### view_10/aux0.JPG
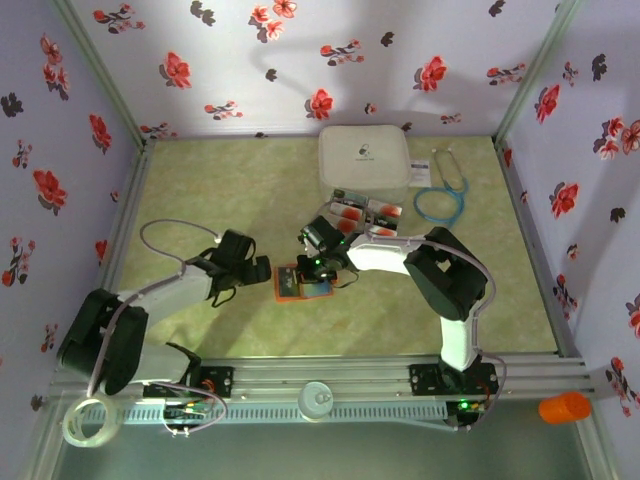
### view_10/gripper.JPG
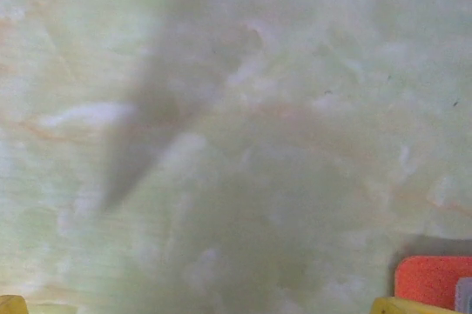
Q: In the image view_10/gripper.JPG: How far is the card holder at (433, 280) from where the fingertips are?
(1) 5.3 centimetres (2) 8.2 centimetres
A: 2
